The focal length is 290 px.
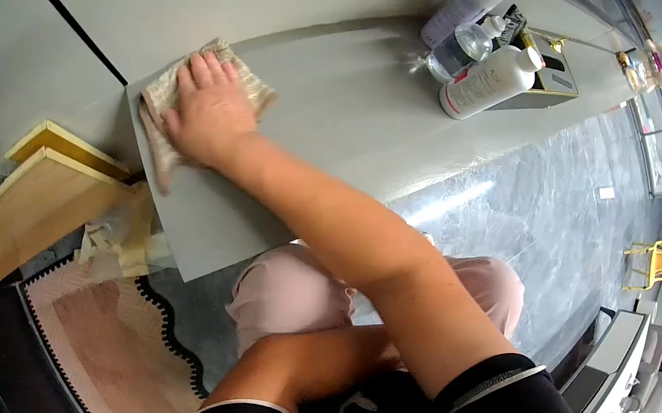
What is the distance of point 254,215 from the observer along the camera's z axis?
0.33 metres

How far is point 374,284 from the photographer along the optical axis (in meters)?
0.27

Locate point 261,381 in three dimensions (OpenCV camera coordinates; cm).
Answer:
(-5.7, 14.9, 20.9)

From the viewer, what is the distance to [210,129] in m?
0.27

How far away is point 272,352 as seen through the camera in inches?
9.45

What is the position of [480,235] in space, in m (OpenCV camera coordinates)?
(0.553, 0.100, 0.963)

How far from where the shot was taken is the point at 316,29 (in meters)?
0.39

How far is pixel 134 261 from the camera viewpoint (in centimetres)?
59.1

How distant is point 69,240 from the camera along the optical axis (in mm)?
585

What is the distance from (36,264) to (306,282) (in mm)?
900

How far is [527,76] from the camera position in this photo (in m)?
0.27

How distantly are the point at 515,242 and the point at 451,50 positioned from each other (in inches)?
37.87

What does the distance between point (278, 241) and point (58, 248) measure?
0.80m

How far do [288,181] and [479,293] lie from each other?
31.0cm

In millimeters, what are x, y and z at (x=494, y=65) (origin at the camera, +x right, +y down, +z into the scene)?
(205, -175, 285)

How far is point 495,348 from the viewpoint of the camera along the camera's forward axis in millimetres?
196
